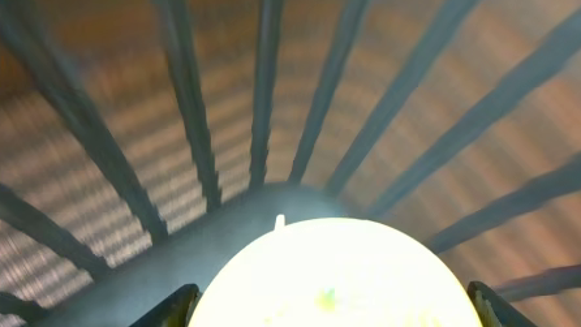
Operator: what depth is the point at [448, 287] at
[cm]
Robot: approximately 7.3 cm
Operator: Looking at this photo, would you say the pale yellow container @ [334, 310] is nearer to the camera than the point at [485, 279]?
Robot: yes
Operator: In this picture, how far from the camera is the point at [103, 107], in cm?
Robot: approximately 14.6 cm
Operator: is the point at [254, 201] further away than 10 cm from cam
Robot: yes
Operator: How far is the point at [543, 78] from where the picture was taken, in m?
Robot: approximately 0.128 m
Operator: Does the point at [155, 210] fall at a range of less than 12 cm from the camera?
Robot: no
